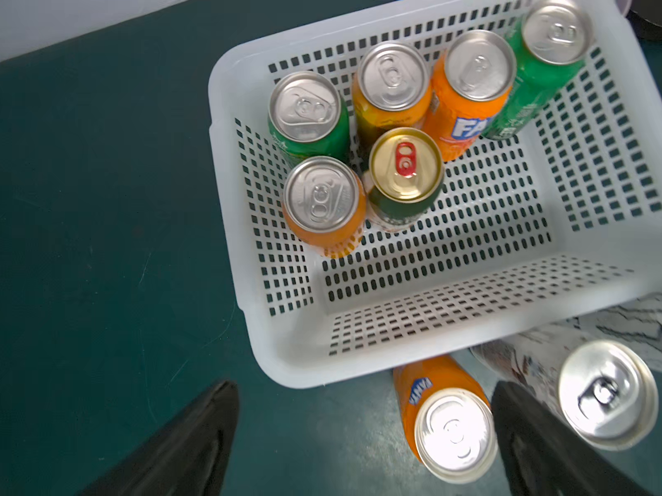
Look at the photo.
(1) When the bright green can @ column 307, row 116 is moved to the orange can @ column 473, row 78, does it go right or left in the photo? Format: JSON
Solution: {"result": "right"}
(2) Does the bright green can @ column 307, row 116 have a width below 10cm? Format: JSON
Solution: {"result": true}
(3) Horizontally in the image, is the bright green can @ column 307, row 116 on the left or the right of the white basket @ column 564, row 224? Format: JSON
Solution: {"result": "left"}
